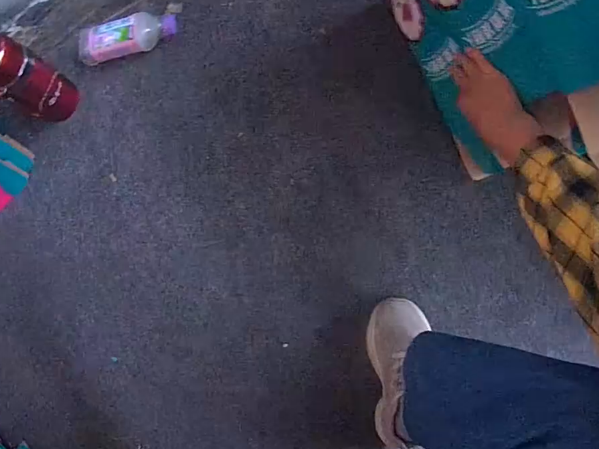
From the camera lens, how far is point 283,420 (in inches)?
24.22

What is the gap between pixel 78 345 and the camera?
1.971ft

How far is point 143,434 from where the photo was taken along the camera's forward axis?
604mm

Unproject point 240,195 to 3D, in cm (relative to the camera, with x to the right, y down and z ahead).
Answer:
(-8.9, -4.4, 61.9)

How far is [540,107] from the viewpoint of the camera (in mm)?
387

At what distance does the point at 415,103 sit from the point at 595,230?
44.0 centimetres

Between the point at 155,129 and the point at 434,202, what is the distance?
0.457m

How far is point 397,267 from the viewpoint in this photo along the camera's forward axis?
62.9 centimetres

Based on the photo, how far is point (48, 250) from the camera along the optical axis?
60.3 centimetres

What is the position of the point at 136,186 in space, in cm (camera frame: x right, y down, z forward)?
(-25.7, -6.2, 61.2)

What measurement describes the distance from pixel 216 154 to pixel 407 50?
0.351 meters

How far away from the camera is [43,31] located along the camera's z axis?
0.526 m

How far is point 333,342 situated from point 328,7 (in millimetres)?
553

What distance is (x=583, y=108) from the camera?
1.085 ft

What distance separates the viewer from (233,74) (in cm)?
62.5

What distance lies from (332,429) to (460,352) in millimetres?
327

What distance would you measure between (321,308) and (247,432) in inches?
9.67

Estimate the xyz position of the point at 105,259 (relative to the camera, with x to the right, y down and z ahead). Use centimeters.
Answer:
(-31.2, 5.0, 60.8)
